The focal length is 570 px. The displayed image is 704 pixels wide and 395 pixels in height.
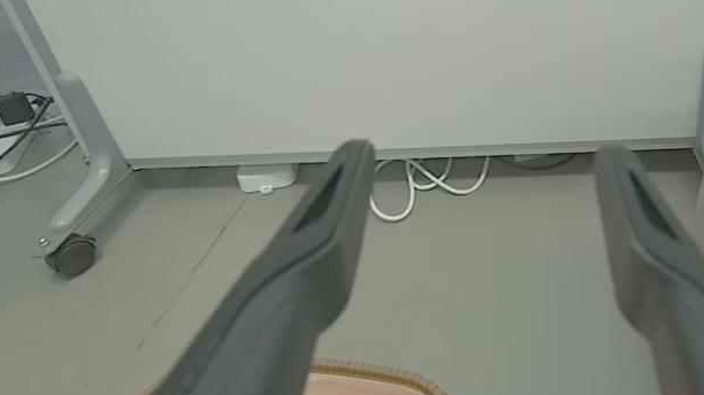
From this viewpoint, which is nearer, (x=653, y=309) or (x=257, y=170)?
(x=653, y=309)

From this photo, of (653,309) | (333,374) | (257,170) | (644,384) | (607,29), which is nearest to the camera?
(653,309)

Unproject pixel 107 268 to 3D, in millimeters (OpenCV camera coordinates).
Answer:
(-358, 101, 963)

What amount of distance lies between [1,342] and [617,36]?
92.6cm

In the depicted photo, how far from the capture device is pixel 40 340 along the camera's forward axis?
879 mm

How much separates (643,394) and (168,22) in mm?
775

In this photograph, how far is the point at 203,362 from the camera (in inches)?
2.90

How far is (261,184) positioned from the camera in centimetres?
101.4

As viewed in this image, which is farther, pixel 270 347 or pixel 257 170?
pixel 257 170

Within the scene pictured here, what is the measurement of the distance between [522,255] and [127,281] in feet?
1.884

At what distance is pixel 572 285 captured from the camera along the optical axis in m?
0.702

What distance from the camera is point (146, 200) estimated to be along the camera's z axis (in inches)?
42.54

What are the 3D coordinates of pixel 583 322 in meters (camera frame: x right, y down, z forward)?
(0.277, 0.154, 0.659)

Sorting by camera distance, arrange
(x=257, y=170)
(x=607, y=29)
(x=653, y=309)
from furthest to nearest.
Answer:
(x=257, y=170)
(x=607, y=29)
(x=653, y=309)

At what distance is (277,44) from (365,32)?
129mm

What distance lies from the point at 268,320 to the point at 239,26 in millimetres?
794

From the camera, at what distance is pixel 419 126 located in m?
0.850

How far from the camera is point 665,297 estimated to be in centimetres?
6.9

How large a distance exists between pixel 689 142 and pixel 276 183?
0.673 meters

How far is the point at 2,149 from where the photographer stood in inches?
51.77

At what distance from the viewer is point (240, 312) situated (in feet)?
0.259

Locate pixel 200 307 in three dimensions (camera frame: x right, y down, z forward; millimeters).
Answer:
(-197, 144, 844)

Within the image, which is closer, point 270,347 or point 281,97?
point 270,347
